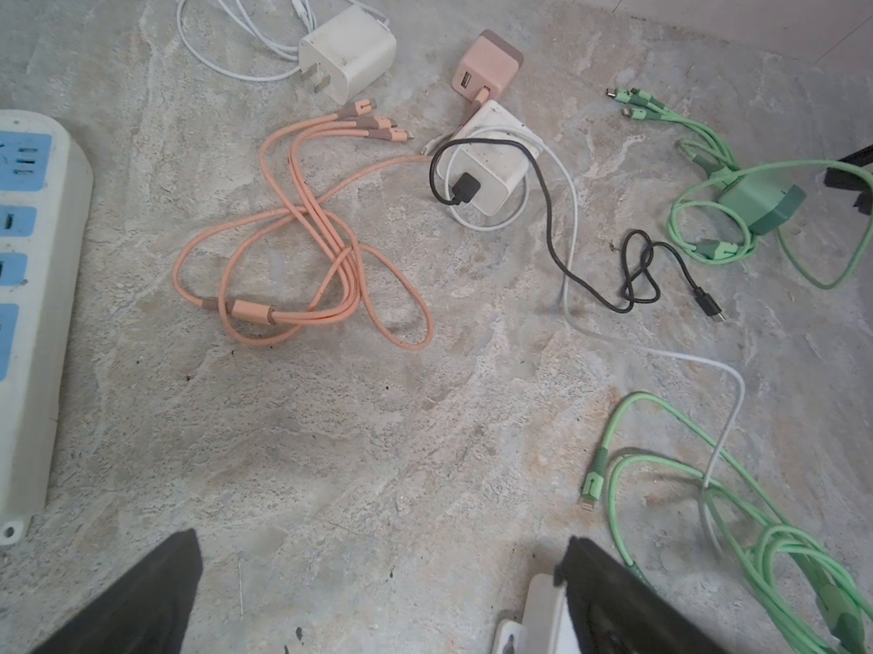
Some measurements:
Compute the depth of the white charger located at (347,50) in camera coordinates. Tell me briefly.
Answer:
Maybe 27.7 cm.
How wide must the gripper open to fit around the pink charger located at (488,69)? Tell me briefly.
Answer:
Best guess: 4.2 cm.
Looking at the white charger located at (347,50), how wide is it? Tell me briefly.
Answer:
My estimate is 6.8 cm.
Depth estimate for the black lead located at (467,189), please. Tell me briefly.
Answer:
27.1 cm or so.
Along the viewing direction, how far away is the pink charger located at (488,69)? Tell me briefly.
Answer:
Approximately 30.6 cm.
